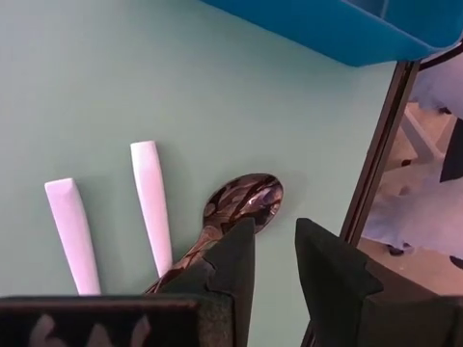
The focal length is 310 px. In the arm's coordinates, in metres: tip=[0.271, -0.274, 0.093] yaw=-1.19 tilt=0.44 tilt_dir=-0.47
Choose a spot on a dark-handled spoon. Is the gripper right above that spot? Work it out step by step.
Dark-handled spoon: at (236, 204)
Going straight down, the gripper lands at: (218, 199)
Gap right in the picture ≈ 0.010 m
Gap up in the picture ≈ -0.003 m
Picture right, in the arm's axes = (cos(yaw), sin(yaw)) = (cos(-1.19), sin(-1.19)) = (0.372, -0.928)
Picture up, in the arm's axes = (-sin(yaw), cos(yaw)) = (0.928, 0.372)
Move = gap right · picture right + gap up · picture up = 0.010 · (0.372, -0.928) + (-0.003) · (0.928, 0.372) = (0.001, -0.010) m
Target = tip + move = (0.271, -0.274) + (0.001, -0.010) = (0.272, -0.284) m
Distance to move = √(0.001² + (-0.010)²) = 0.010 m
Lined up (within 0.02 m)? 0.010 < 0.02, so yes
